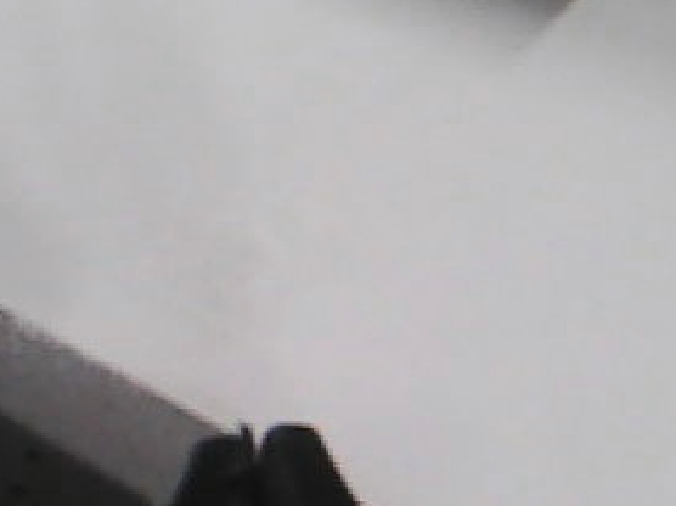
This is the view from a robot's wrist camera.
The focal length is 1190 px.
Question: how far away is pixel (x=638, y=485) from the camera in this shot
I need it in centimeters. Roughly is fine. Digits only.
Answer: 55

Question: how far away is pixel (x=266, y=156) from the camera in this shot
I need it in centimeters. Roughly is fine. Digits only.
Answer: 57

Question: how far away is pixel (x=424, y=353) from the camera in this shot
I need it in centimeters. Roughly is fine. Digits only.
Answer: 57

Question: how far away is pixel (x=657, y=285) from the camera in this shot
I need it in centimeters. Roughly is fine. Digits only.
Answer: 53

